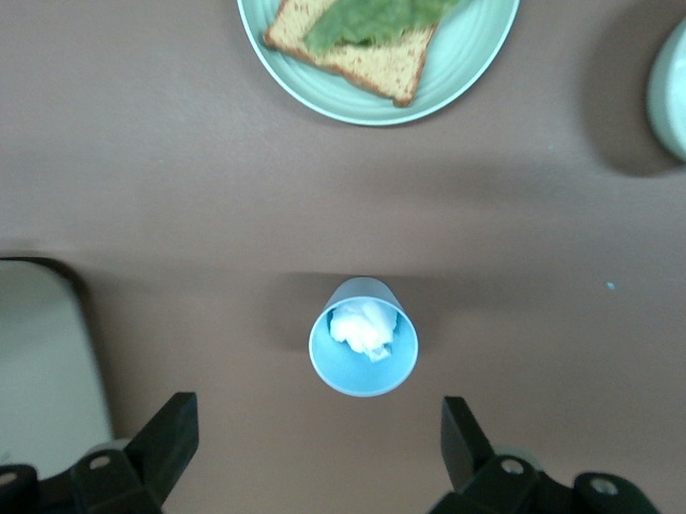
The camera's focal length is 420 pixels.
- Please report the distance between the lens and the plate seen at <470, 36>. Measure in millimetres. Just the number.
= 303
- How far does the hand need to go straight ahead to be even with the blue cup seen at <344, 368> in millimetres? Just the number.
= 156
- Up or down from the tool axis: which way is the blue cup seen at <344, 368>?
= down
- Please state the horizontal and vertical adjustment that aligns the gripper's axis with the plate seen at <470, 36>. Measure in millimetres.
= right 101; up 214
